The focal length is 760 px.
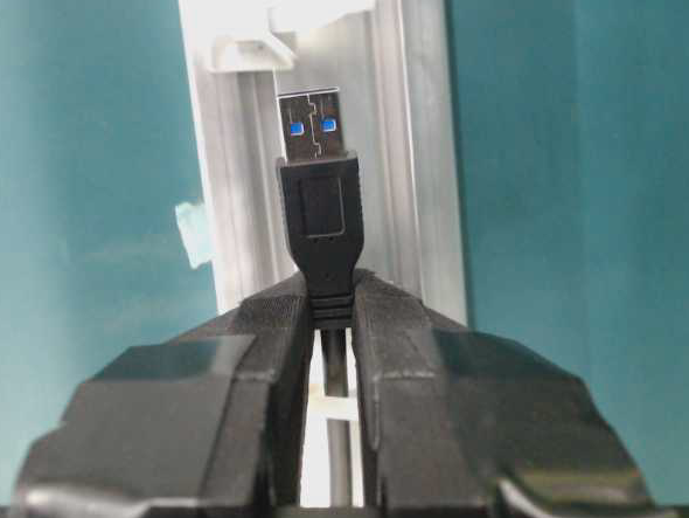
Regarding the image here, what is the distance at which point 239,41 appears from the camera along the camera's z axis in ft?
0.542

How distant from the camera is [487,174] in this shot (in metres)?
0.208

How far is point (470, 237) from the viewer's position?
21.0 centimetres

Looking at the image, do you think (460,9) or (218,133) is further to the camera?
(460,9)

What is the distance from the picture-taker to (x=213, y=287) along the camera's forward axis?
201 mm

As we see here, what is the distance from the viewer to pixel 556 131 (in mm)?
208

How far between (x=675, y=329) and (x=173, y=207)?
0.483 ft

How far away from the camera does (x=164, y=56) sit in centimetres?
19.1

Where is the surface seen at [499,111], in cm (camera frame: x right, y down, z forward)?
(4.2, -4.0, 20.6)

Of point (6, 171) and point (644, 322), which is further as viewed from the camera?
point (644, 322)

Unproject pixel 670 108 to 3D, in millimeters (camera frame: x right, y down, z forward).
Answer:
(91, -42, 211)

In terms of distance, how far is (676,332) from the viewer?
222 millimetres

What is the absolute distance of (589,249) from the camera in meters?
0.215

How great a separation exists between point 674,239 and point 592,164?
33 millimetres

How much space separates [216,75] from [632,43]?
0.115 m

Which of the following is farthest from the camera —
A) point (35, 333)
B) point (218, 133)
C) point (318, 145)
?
point (35, 333)

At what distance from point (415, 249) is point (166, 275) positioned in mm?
66

